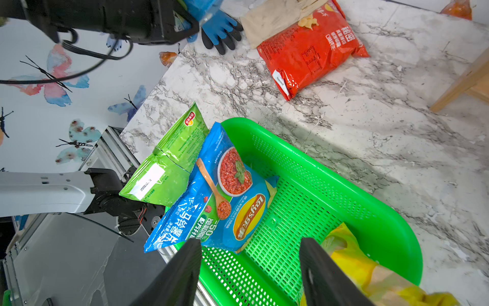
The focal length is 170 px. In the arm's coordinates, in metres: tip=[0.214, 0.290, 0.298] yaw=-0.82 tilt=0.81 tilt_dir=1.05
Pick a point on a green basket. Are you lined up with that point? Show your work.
Green basket: at (318, 201)
Spot straight below the gripper: (287, 220)
Offset right in the picture ≈ 0.065 m
Offset up in the picture ≈ 0.035 m
Picture right, in the arm's axes = (cos(yaw), sin(yaw)) = (cos(-0.82), sin(-0.82)) = (0.682, -0.731)
Picture up, in the arm's axes = (-sin(yaw), cos(yaw)) = (0.731, 0.682)
Move = offset right * picture right + offset up * picture up = 0.065 * (0.682, -0.731) + 0.035 * (0.731, 0.682) = (0.070, -0.024) m
Goal = tip + move = (0.214, 0.290) + (0.070, -0.024) = (0.284, 0.266) m
Distance to move = sqrt(0.070^2 + (-0.024)^2) = 0.074 m
Lined up (within 0.02 m)? 0.074 >= 0.02, so no
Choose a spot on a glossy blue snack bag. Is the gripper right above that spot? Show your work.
Glossy blue snack bag: at (223, 225)
Spot straight below the gripper: (287, 220)
Offset right in the picture ≈ -0.078 m
Offset up in the picture ≈ -0.001 m
Picture right, in the arm's axes = (cos(yaw), sin(yaw)) = (cos(-0.82), sin(-0.82)) = (0.682, -0.731)
Picture up, in the arm's axes = (-sin(yaw), cos(yaw)) = (0.731, 0.682)
Move = offset right * picture right + offset up * picture up = -0.078 * (0.682, -0.731) + (-0.001) * (0.731, 0.682) = (-0.054, 0.056) m
Goal = tip + move = (0.214, 0.290) + (-0.054, 0.056) = (0.160, 0.346) m
Distance to move = sqrt((-0.054)^2 + 0.056^2) = 0.078 m
Lined up (within 0.02 m)? 0.078 >= 0.02, so no
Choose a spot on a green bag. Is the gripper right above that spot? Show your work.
Green bag: at (157, 184)
Spot straight below the gripper: (287, 220)
Offset right in the picture ≈ -0.172 m
Offset up in the picture ≈ 0.052 m
Picture right, in the arm's axes = (cos(yaw), sin(yaw)) = (cos(-0.82), sin(-0.82)) = (0.682, -0.731)
Picture up, in the arm's axes = (-sin(yaw), cos(yaw)) = (0.731, 0.682)
Move = offset right * picture right + offset up * picture up = -0.172 * (0.682, -0.731) + 0.052 * (0.731, 0.682) = (-0.079, 0.161) m
Goal = tip + move = (0.214, 0.290) + (-0.079, 0.161) = (0.135, 0.451) m
Distance to move = sqrt((-0.079)^2 + 0.161^2) = 0.179 m
Lined up (within 0.02 m)? 0.179 >= 0.02, so no
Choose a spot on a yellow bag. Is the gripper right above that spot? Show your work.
Yellow bag: at (389, 290)
Spot straight below the gripper: (287, 220)
Offset right in the picture ≈ 0.105 m
Offset up in the picture ≈ -0.047 m
Picture right, in the arm's axes = (cos(yaw), sin(yaw)) = (cos(-0.82), sin(-0.82)) = (0.682, -0.731)
Picture up, in the arm's axes = (-sin(yaw), cos(yaw)) = (0.731, 0.682)
Move = offset right * picture right + offset up * picture up = 0.105 * (0.682, -0.731) + (-0.047) * (0.731, 0.682) = (0.037, -0.109) m
Goal = tip + move = (0.214, 0.290) + (0.037, -0.109) = (0.251, 0.181) m
Distance to move = sqrt(0.037^2 + (-0.109)^2) = 0.115 m
Lined up (within 0.02 m)? 0.115 >= 0.02, so no
